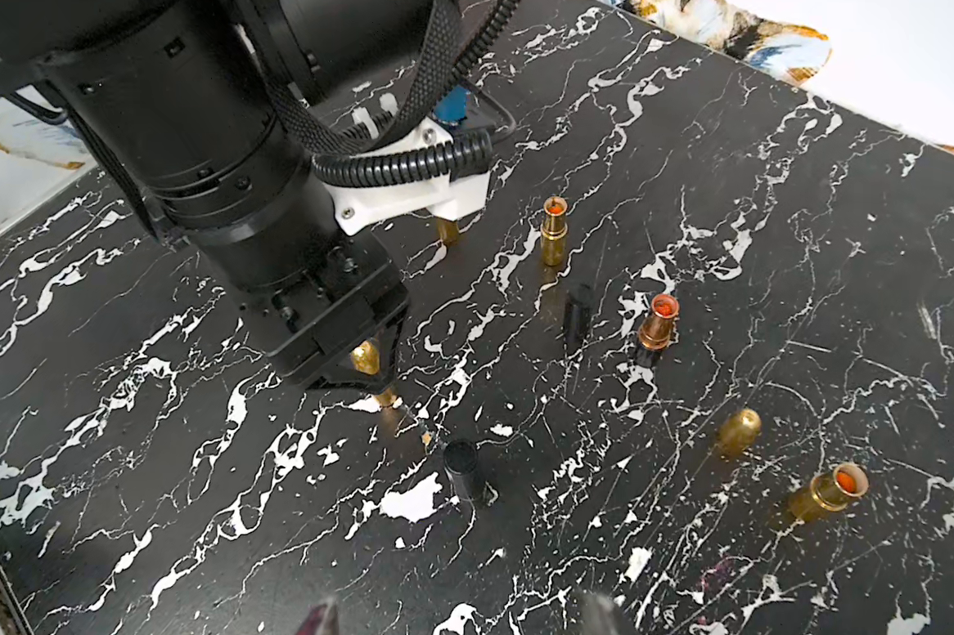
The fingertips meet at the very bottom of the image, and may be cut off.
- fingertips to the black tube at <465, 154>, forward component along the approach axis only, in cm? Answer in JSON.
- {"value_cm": 11.7}
